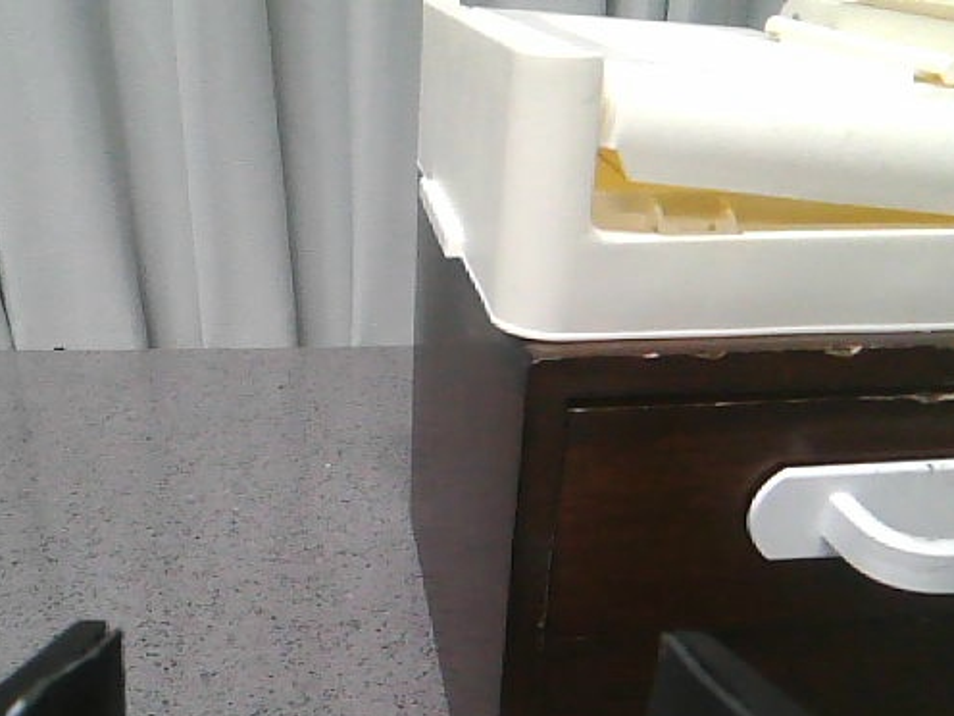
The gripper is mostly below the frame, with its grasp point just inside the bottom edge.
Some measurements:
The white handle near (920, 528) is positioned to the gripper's right.
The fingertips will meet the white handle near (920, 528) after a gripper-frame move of 14.9 cm to the right, 4.9 cm down and 13.9 cm forward.
